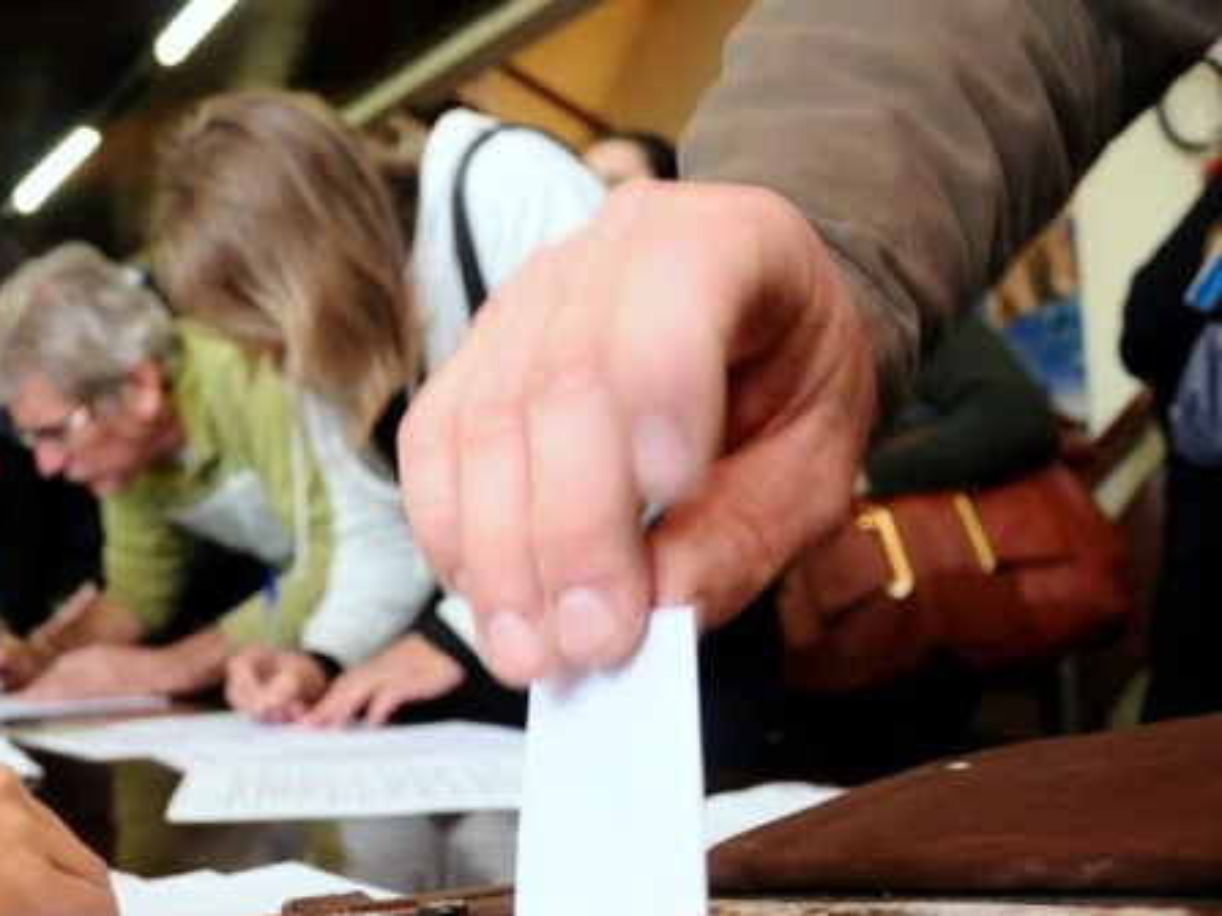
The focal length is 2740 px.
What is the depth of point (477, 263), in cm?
218.9
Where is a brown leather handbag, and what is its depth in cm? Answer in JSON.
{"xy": [955, 583], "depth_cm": 266.1}
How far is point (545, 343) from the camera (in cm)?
115.2
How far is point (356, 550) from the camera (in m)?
2.421
